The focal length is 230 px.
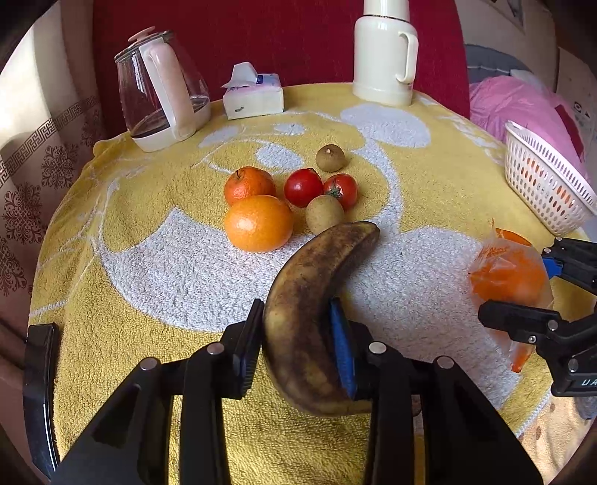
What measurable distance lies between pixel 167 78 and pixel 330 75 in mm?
750

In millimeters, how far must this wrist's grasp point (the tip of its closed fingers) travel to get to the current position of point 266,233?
45

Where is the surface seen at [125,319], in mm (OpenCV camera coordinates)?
(-122, 53, 124)

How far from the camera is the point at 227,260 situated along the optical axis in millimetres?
152

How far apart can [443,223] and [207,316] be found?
187 millimetres

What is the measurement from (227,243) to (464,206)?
0.208 meters

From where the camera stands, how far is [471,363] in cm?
9.1

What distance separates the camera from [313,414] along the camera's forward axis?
7.9cm

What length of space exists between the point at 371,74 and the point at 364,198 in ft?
1.035

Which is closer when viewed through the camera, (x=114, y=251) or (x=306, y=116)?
(x=114, y=251)

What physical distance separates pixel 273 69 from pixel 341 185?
2.602 ft

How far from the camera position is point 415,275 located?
133mm

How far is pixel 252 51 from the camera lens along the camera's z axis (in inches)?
23.55

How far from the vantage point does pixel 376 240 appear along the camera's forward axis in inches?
5.55

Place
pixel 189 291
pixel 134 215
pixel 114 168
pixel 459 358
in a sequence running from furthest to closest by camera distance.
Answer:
pixel 114 168
pixel 134 215
pixel 189 291
pixel 459 358

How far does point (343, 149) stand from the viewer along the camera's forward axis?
23.1cm

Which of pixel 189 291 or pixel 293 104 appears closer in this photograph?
pixel 189 291

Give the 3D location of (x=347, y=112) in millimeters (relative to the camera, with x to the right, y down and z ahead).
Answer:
(77, -201, 298)

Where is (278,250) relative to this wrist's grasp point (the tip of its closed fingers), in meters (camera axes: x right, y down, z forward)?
(-0.011, -0.032, 0.023)

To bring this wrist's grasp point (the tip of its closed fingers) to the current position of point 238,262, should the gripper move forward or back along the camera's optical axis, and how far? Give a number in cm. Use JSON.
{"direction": "forward", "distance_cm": 1.9}

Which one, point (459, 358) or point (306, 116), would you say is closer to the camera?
point (459, 358)

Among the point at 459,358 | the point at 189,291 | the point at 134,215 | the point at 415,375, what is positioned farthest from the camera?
the point at 134,215

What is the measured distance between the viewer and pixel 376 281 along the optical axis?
134 millimetres

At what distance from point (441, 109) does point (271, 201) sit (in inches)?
17.99

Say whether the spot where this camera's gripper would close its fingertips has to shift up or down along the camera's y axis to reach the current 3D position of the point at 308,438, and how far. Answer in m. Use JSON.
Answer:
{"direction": "down", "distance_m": 0.055}

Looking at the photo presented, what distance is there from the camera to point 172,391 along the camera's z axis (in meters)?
0.061

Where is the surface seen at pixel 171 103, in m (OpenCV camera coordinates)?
(-0.155, -0.177, 0.213)
